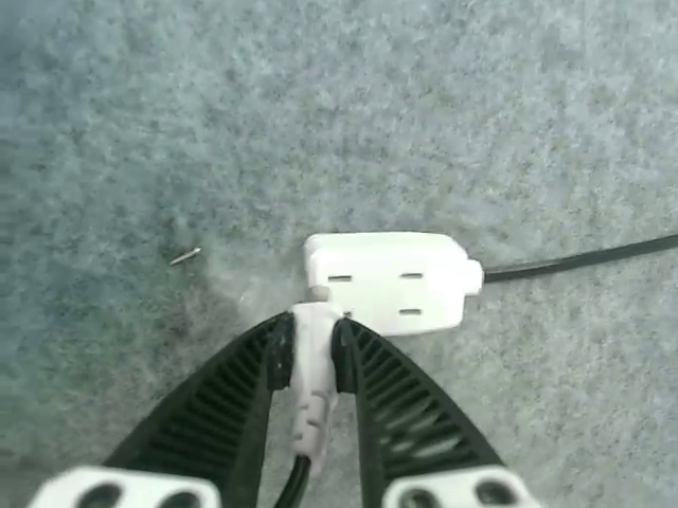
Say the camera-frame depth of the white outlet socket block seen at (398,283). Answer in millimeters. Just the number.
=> 149
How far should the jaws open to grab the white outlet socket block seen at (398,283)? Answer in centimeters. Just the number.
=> 3.3
